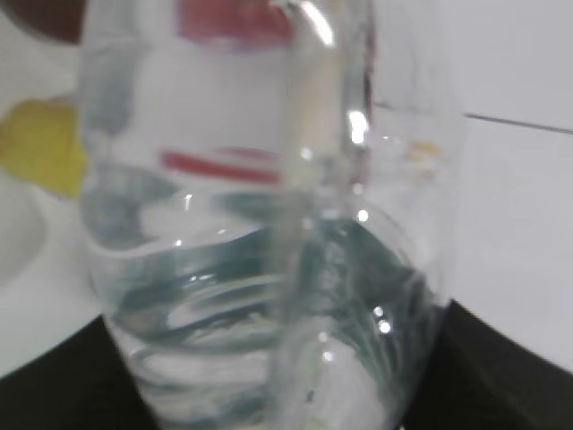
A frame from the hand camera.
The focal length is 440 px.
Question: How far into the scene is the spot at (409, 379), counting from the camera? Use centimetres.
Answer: It's roughly 10.0 cm from the lens.

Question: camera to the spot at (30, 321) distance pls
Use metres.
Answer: That's 0.282 m.

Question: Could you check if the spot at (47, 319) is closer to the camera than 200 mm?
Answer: No

